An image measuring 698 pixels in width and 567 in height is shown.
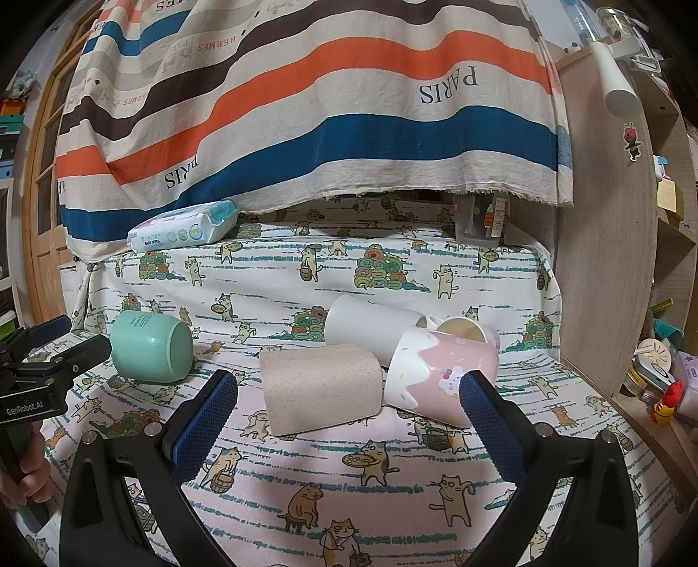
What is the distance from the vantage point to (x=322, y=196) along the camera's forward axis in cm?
34.4

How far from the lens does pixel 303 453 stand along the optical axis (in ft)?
0.65

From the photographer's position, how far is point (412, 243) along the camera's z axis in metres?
0.37

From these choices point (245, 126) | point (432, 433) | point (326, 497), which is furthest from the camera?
point (245, 126)

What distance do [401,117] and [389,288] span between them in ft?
0.83

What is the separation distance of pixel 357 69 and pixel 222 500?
0.49 meters

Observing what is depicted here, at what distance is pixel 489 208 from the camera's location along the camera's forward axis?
334 millimetres

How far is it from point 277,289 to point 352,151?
225 millimetres

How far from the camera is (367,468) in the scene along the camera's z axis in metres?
0.18

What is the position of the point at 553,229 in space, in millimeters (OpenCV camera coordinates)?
(352, -112, 353)

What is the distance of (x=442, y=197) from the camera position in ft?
1.65

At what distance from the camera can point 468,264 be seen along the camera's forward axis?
1.228 ft

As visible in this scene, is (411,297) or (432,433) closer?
(432,433)

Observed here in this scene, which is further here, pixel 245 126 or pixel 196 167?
pixel 196 167

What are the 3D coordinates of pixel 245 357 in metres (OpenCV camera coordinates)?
(-0.145, 0.088, 0.350)

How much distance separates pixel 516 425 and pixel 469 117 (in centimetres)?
35.3

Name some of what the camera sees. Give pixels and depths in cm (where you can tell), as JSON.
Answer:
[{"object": "pink-and-white cup", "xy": [440, 377], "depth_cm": 20.5}, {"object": "beige cup", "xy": [320, 394], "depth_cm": 20.7}, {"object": "white cup", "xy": [371, 325], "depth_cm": 31.3}, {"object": "shelf", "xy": [607, 218]}, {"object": "wooden door", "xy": [43, 209]}]

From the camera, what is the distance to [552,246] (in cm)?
35.8
